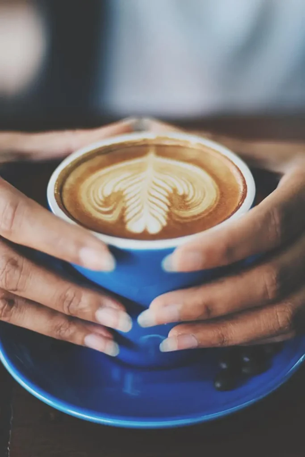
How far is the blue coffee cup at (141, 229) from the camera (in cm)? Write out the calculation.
Edge pixels: (150, 133), (150, 366)
True span ≈ 10.0 cm
Span in the image = 366 − 133 = 233 px
Focal length ≈ 1020 px
Distance = focal length × true span ÷ span in the image = 1020 × 10.0 ÷ 233 = 43.8 cm
